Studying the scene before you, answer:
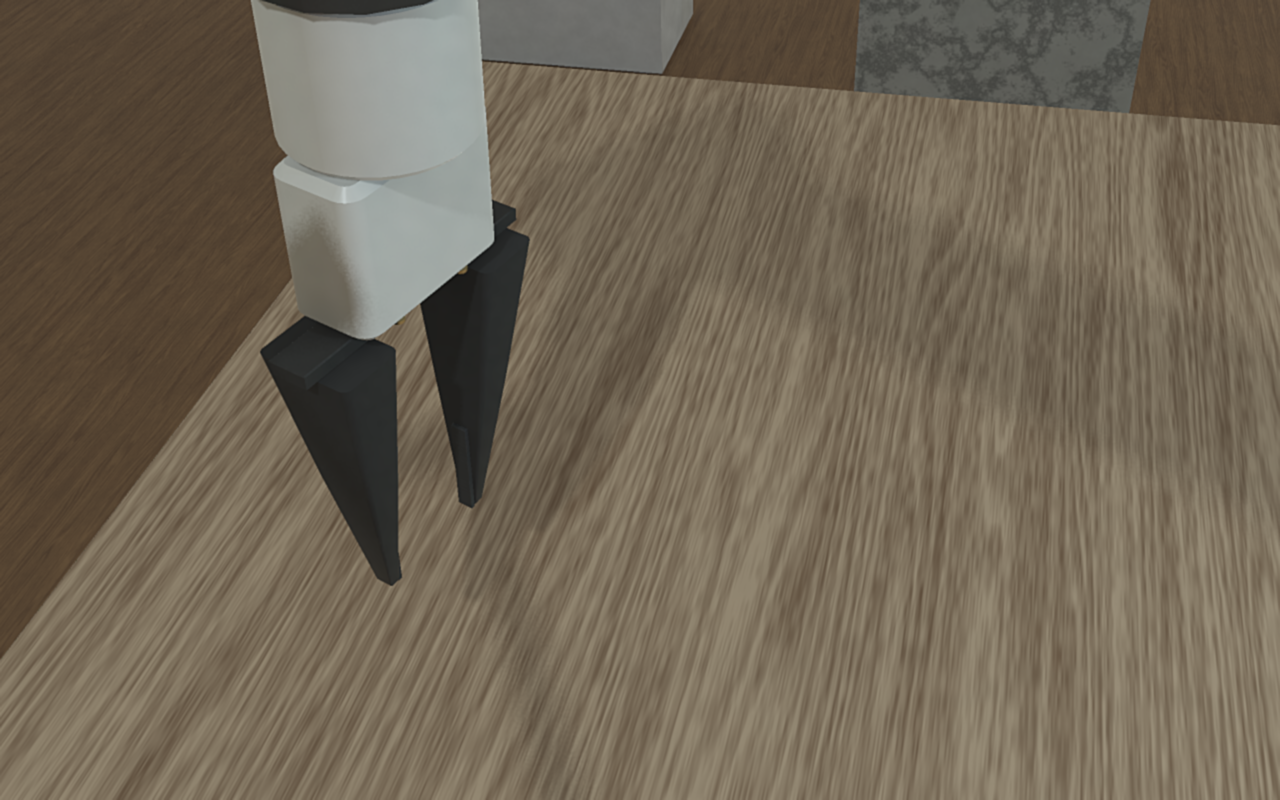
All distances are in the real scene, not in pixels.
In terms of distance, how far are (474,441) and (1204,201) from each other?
602 millimetres

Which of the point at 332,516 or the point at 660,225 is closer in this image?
the point at 332,516

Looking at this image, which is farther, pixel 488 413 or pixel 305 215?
pixel 488 413

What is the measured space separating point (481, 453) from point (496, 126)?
1.784 feet

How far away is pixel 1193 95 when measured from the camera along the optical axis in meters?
2.659

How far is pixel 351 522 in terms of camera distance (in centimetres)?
55.1

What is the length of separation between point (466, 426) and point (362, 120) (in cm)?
17.7

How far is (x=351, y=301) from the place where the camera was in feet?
1.552

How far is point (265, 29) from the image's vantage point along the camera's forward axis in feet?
1.404

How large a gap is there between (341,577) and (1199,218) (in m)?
0.594

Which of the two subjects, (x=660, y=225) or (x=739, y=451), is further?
(x=660, y=225)

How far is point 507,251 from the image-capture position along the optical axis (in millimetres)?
535

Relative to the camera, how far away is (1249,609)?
68.9 cm

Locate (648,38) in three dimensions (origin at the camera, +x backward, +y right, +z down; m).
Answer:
(-2.744, 0.016, -0.666)

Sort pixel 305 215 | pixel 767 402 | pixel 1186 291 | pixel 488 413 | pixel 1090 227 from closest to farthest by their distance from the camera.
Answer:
pixel 305 215
pixel 488 413
pixel 767 402
pixel 1186 291
pixel 1090 227

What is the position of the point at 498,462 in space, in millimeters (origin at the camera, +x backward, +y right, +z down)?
(-787, -75, 33)

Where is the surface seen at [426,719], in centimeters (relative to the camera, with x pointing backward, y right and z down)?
(-65.1, -9.3, 14.0)

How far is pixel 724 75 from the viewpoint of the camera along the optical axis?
277.6 cm

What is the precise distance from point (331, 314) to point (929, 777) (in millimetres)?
318

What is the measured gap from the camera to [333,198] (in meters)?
0.449

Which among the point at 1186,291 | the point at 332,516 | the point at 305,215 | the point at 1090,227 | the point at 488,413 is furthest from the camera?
the point at 1090,227

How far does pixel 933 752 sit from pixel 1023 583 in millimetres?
114

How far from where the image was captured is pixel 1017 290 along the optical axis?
2.954 ft
